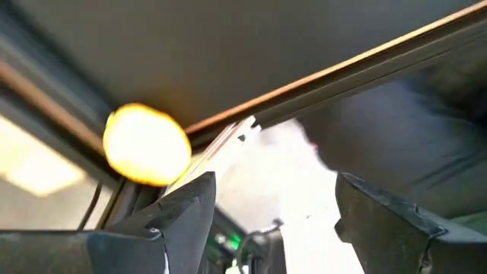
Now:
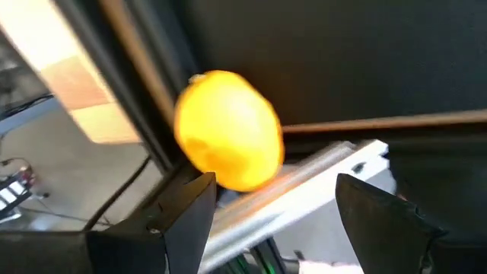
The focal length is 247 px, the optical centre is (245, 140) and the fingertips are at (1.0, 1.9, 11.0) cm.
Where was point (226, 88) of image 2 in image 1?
[131, 116]
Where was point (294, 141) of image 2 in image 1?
[199, 135]
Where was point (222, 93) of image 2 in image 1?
[130, 121]
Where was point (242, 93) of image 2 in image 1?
[145, 116]
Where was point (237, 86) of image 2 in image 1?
[139, 112]
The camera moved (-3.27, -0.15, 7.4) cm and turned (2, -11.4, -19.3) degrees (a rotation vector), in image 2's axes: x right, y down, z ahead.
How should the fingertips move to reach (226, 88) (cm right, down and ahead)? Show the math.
Same point in image 1: (131, 116)
Lens distortion: small
With the camera's turn undone = (131, 116) rotated by (-2, 11.4, 19.3) degrees = (197, 100)
Parallax in x = 197 - 226 = -29 px
Pixels from centre = 197 - 245 = -48 px
Depth = (focal length * move right - pixels from centre * move ahead) / parallax = (247 * (-3.27) - (-48) * 7.4) / (-29) = (-807.69 - (-355.2)) / (-29) = -452.49 / (-29) = 15.6 cm
Right of the camera = (x - centre x) * depth / focal length = (226 - 245) * 15.6 / 247 = -1.2 cm
Down from the camera = (y - centre y) * depth / focal length = (88 - 140) * 15.6 / 247 = -3.3 cm
From the fingertips = (right, down, depth) - fingertips = (-1.2, -3.3, 15.6) - (1.0, 1.9, 11.0) = (-2.2, -5.2, 4.6) cm
Between the fingers? no
